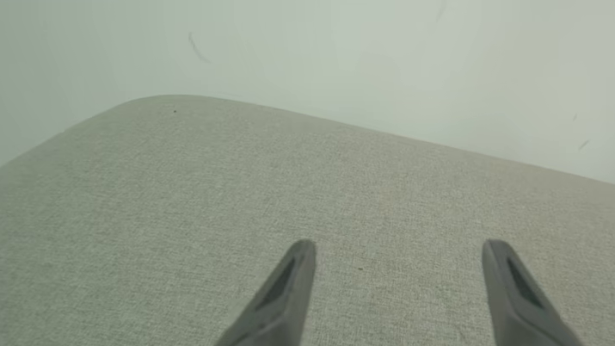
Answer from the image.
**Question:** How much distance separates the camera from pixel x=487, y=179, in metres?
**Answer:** Approximately 0.377m

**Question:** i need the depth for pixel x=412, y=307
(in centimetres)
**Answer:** Approximately 23.3cm

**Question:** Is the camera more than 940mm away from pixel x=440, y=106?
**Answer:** No

